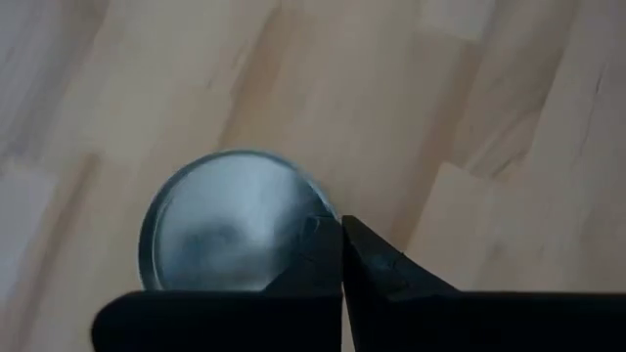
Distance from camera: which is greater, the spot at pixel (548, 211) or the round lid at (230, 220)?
the spot at pixel (548, 211)
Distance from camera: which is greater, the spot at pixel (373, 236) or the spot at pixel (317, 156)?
the spot at pixel (317, 156)
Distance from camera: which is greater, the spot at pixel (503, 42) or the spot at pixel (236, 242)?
the spot at pixel (503, 42)
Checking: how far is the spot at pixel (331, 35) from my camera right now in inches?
roughly 8.1 in
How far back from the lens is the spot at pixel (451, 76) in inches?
roughly 7.9 in
